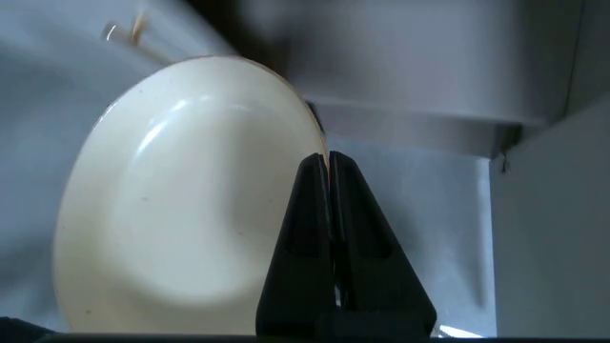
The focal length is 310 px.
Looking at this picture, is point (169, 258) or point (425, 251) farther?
point (425, 251)

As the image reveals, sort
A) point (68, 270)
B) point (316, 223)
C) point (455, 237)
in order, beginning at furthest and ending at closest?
point (455, 237) > point (68, 270) > point (316, 223)

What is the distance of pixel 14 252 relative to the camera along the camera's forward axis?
0.579 meters

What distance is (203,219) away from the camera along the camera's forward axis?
15.5 cm

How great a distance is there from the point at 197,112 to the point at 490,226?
0.794m

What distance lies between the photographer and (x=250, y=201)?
15.0 centimetres

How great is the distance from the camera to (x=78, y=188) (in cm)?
14.7

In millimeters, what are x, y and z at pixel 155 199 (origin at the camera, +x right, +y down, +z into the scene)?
(-76, 15, 159)

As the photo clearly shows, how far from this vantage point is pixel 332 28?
0.514 m

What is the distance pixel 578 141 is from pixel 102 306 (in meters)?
0.435

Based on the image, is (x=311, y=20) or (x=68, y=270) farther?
(x=311, y=20)

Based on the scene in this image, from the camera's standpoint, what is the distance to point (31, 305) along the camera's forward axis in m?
0.629

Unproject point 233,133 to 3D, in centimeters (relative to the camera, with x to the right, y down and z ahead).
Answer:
(-3.5, -1.8, 15.5)

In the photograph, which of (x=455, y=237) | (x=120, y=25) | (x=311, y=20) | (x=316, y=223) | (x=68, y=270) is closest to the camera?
(x=316, y=223)

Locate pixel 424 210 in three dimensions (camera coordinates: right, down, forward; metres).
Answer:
(0.311, 0.103, 0.805)

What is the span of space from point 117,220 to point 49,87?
58.4 cm

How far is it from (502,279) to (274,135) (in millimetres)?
568

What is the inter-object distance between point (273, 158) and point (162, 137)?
63mm

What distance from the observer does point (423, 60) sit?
46.4cm

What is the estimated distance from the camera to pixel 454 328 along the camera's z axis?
0.765m

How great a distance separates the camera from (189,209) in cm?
15.7

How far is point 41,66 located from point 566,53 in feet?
2.417

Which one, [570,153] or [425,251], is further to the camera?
[425,251]
